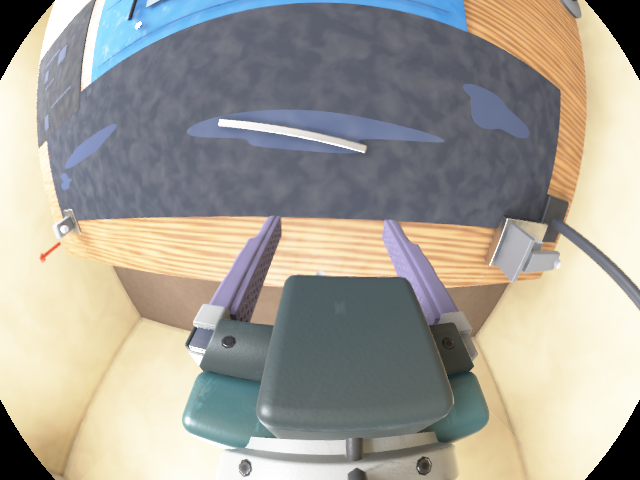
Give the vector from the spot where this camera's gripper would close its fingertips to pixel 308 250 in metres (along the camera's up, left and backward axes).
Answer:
(-0.033, 0.035, -0.307)

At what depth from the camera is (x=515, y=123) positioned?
0.944ft

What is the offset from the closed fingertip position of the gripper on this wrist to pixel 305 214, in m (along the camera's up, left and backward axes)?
(0.041, 0.039, -0.257)

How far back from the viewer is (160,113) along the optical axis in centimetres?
31.4

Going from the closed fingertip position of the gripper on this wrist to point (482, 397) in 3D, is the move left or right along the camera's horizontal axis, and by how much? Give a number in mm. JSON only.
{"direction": "right", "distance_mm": 34}

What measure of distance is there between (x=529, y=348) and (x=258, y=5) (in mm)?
2428

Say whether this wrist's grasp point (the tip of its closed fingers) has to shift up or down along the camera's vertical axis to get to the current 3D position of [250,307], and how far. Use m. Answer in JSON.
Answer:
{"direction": "down", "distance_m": 0.042}

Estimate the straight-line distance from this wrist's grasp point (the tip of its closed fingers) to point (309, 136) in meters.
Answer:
0.246

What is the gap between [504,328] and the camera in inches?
54.89

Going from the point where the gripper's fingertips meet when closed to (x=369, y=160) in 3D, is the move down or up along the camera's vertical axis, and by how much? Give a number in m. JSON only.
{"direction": "up", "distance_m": 0.135}

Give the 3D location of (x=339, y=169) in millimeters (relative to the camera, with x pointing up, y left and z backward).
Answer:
(129, -36, -379)

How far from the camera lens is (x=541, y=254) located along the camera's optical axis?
0.318 metres

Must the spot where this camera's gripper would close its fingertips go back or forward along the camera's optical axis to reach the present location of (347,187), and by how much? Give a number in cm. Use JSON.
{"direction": "forward", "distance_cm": 22.7}

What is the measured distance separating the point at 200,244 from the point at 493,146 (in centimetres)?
71.8

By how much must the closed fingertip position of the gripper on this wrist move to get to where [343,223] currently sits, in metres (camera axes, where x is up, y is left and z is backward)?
(0.024, -0.038, -0.272)

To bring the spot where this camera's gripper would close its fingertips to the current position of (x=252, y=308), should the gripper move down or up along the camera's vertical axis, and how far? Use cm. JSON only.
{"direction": "down", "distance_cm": 4.3}

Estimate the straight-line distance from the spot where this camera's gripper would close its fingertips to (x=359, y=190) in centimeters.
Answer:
25.2

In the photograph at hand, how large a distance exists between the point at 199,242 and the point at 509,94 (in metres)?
0.810

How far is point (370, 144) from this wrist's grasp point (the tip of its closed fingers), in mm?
258

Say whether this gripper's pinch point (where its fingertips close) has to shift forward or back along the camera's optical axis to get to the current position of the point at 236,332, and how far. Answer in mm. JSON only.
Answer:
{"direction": "back", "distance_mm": 110}
